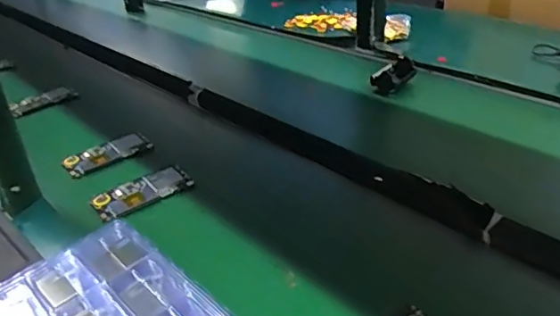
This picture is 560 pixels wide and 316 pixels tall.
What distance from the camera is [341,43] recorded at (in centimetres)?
115.8

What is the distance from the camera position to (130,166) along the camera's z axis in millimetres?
767

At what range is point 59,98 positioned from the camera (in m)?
0.97

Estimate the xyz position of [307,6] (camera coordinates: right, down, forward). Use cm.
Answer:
(8.8, -48.6, 166.4)

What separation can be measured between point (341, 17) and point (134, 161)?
63.2 centimetres

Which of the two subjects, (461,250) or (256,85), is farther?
(256,85)

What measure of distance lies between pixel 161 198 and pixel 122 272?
19.5cm

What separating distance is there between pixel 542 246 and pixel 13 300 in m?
0.56

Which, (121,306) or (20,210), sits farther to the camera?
(20,210)

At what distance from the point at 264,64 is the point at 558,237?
105.8cm

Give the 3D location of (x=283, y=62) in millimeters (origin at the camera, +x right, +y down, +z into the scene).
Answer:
(8, -247, 1343)

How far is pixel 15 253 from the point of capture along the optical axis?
1.974ft

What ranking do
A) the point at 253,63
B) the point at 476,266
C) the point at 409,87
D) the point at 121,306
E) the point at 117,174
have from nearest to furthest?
1. the point at 121,306
2. the point at 476,266
3. the point at 117,174
4. the point at 409,87
5. the point at 253,63

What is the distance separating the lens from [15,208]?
2.082 ft

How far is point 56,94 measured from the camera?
0.97 metres

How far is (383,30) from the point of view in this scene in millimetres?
1019

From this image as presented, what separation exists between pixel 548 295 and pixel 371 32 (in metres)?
0.57

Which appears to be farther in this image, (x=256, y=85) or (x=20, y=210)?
(x=256, y=85)

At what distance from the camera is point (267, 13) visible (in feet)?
5.47

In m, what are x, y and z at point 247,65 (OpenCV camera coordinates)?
(-0.100, -0.285, 1.596)

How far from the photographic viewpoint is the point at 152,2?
1.48 m

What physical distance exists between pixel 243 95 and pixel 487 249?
1118 mm

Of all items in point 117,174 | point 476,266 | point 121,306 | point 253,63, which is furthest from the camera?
point 253,63
